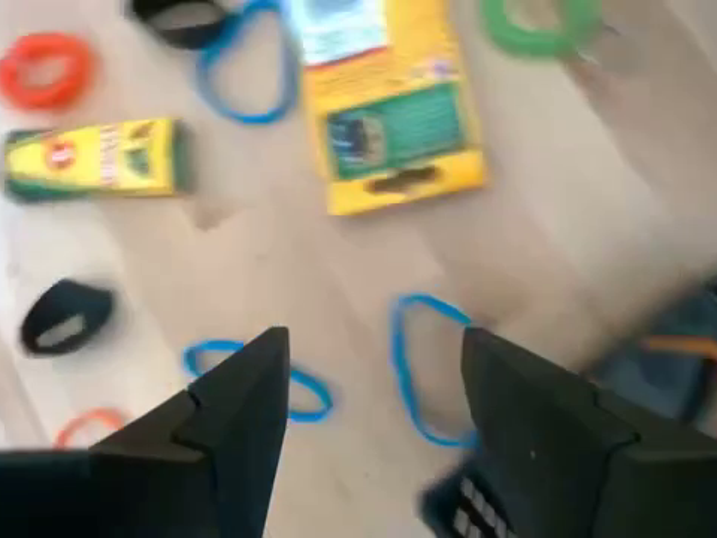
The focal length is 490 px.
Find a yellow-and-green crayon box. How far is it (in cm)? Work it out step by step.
Location: (121, 159)
Edge pixels: (91, 126), (97, 193)
Size in the image = √((97 - 91)² + (193 - 126)²) = 67 px
Physical size ≈ 3.4 cm
Depth = focal length · physical size / size in the image = 490 · 3.4 / 67 = 24.9 cm
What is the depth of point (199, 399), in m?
0.069
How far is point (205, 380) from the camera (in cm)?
7.6
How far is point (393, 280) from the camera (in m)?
0.229
